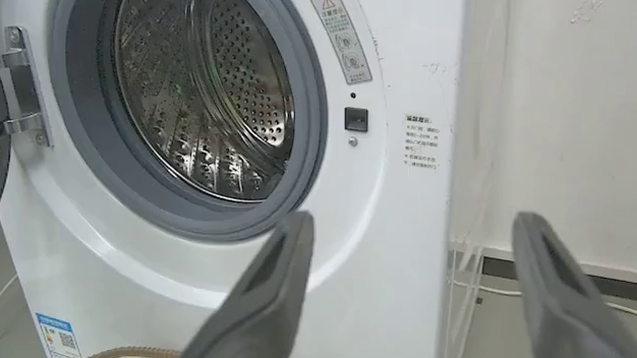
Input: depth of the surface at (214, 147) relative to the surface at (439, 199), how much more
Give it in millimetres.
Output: about 228 millimetres
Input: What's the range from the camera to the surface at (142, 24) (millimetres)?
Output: about 643 millimetres
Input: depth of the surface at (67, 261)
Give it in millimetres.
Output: about 700 millimetres
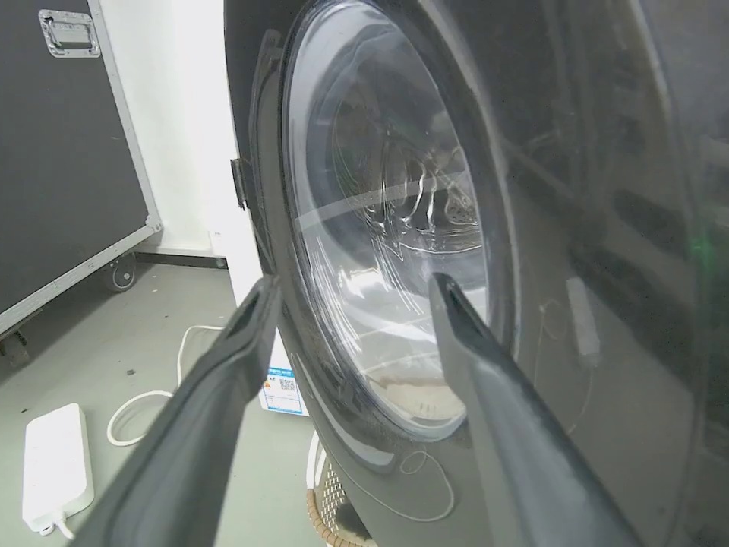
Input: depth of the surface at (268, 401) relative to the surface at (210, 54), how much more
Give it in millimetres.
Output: about 270 millimetres
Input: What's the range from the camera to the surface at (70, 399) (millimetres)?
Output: about 784 millimetres
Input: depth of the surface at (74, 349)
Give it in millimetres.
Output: about 933 millimetres
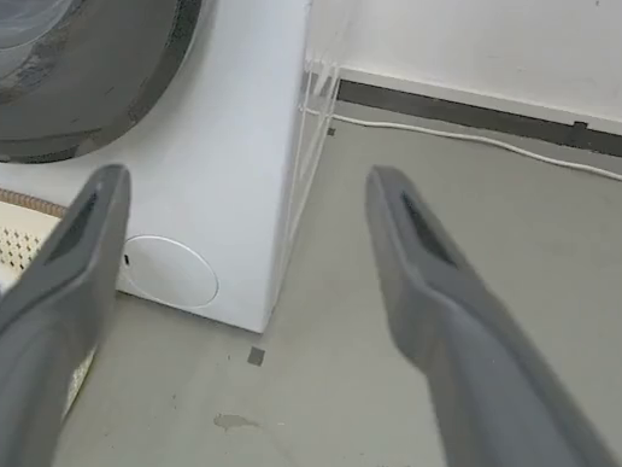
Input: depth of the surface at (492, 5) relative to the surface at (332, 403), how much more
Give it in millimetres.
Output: about 225 millimetres
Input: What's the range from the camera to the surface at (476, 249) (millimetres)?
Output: about 844 millimetres
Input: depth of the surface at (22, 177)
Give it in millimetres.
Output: about 576 millimetres
